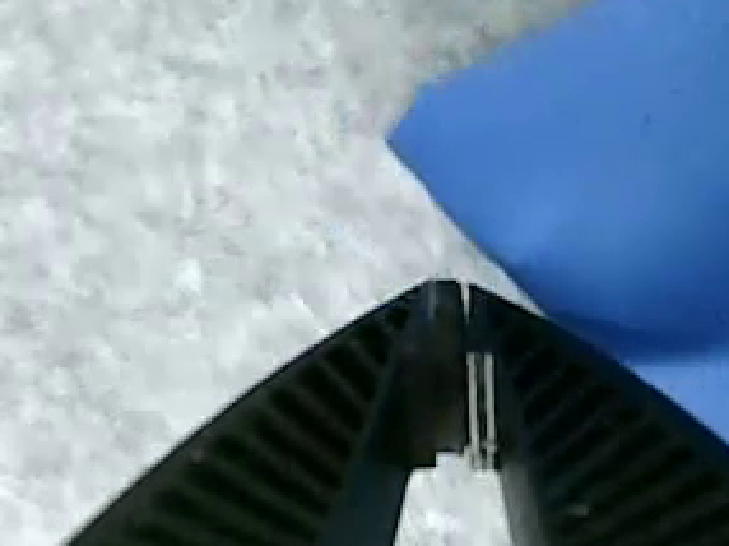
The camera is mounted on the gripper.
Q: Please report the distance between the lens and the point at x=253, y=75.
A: In this image, the depth of the point at x=253, y=75 is roughly 4.7 inches.
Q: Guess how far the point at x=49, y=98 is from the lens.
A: The z-distance from the camera to the point at x=49, y=98 is 4.8 inches.
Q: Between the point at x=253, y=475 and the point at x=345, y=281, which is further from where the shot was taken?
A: Measured from the camera, the farther of the point at x=345, y=281 and the point at x=253, y=475 is the point at x=345, y=281.
